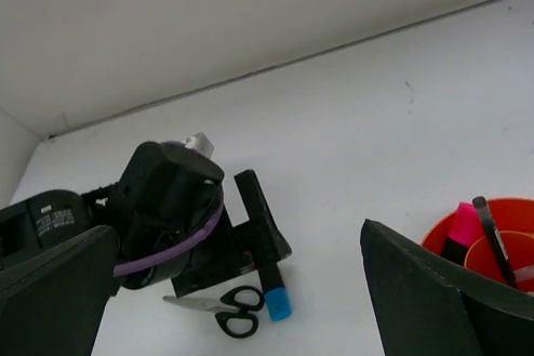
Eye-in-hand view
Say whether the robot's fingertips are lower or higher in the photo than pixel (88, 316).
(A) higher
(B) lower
(A)
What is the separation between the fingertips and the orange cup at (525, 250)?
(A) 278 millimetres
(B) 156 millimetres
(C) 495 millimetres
(A)
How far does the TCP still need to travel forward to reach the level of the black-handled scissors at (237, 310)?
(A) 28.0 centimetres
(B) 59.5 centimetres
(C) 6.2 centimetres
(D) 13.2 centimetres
(D)
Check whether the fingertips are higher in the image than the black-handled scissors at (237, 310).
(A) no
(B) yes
(B)
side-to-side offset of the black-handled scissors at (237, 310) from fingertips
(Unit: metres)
0.013 metres to the left
